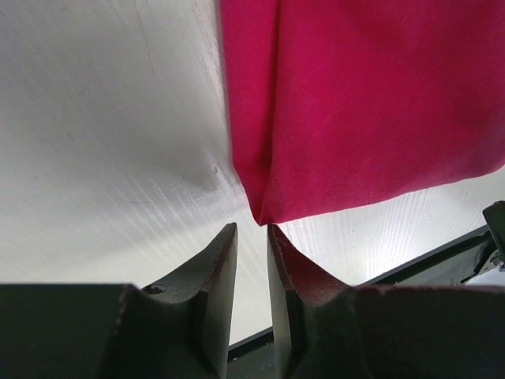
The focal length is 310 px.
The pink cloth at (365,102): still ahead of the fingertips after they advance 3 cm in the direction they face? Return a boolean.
False
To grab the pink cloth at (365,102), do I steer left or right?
Right
